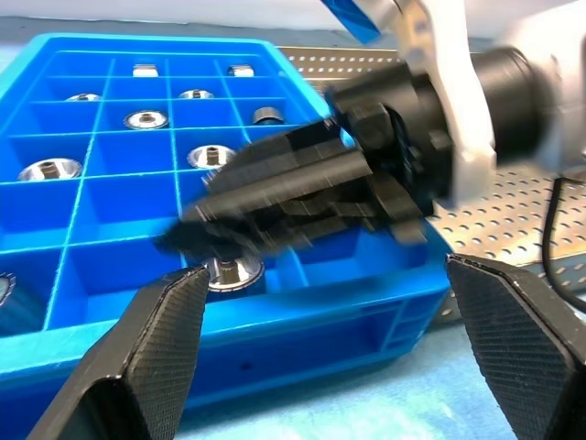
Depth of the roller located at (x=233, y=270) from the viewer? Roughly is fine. 0.18 meters
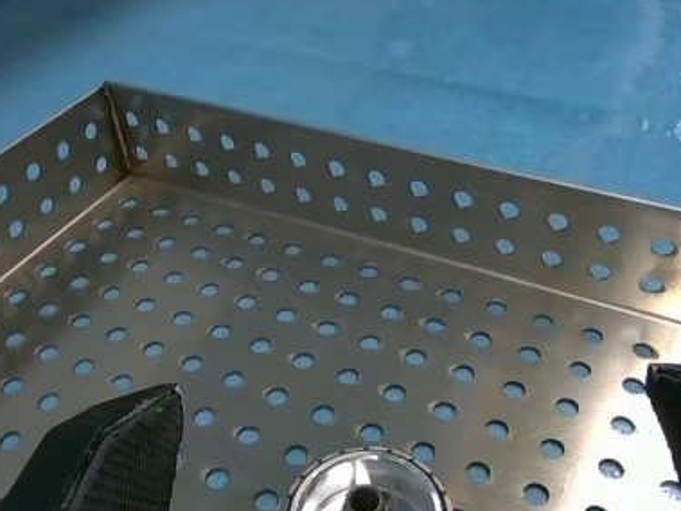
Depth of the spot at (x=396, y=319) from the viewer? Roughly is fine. 0.24 meters
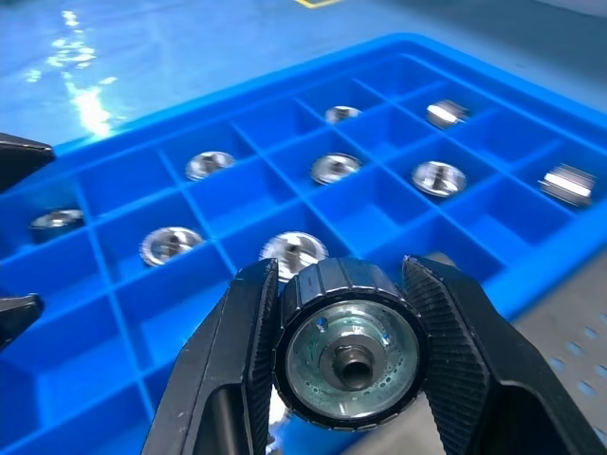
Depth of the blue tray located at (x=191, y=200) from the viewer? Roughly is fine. 0.22 meters
